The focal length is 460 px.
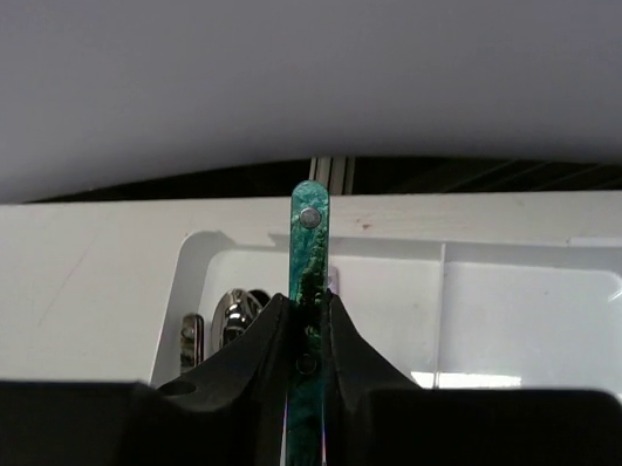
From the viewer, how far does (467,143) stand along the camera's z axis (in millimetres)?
289

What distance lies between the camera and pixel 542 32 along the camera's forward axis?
19.5cm

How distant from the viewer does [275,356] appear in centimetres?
9.4

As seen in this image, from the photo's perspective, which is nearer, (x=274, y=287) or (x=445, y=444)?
(x=445, y=444)

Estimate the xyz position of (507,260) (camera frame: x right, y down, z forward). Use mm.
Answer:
(113, 16, 257)

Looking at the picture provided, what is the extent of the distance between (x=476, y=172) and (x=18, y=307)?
355 mm

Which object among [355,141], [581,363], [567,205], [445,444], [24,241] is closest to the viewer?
[445,444]

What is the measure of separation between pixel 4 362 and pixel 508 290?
1.163ft

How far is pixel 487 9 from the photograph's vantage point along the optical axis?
191 millimetres

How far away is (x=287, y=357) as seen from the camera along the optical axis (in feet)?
0.362

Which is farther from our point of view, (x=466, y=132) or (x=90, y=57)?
(x=466, y=132)

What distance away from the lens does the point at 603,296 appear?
243 millimetres

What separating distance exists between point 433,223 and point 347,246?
58mm

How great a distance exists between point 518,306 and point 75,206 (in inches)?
13.17

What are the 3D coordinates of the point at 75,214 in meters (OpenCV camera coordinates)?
(-0.187, -0.014, 0.370)

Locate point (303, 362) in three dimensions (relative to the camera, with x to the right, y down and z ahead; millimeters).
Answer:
(-2, 36, 126)

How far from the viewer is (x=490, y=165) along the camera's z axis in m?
0.317

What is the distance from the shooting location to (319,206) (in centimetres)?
14.2

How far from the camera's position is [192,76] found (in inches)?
10.06

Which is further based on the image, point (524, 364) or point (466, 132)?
point (466, 132)

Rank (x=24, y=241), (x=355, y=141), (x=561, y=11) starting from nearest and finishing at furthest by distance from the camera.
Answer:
(x=561, y=11) < (x=355, y=141) < (x=24, y=241)

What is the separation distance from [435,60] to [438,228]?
4.13 inches

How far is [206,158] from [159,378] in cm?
16.1
